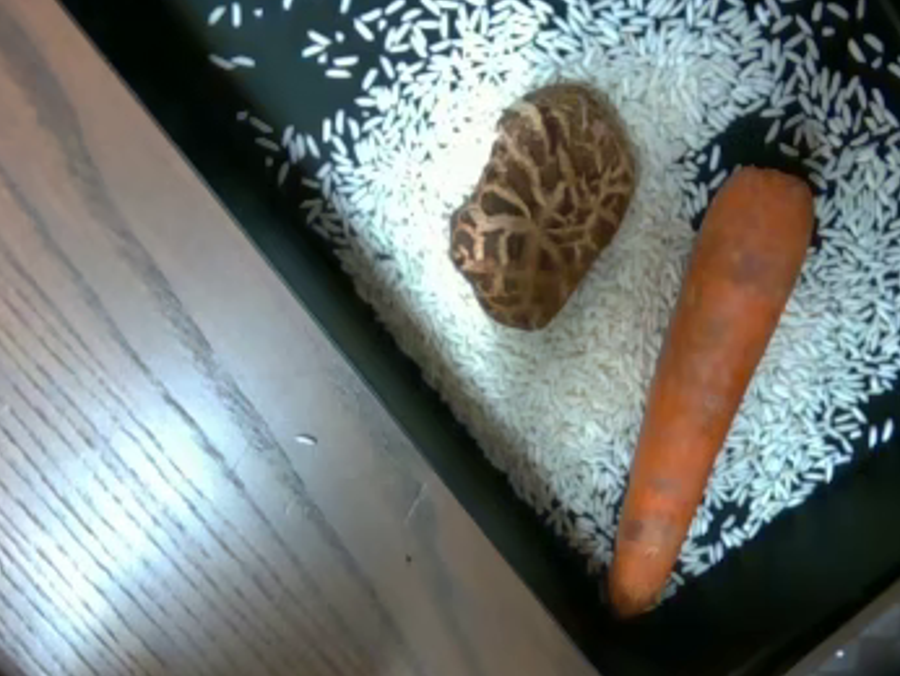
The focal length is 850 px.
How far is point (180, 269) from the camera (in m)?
0.248
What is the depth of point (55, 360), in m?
0.254
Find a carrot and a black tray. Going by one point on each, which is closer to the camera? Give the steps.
Carrot: pixel (755, 230), depth ≈ 22.1 cm
Black tray: pixel (750, 614), depth ≈ 26.2 cm
Compare the depths: 22.1 < 26.2
Closer to the camera: carrot
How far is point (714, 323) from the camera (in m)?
0.229
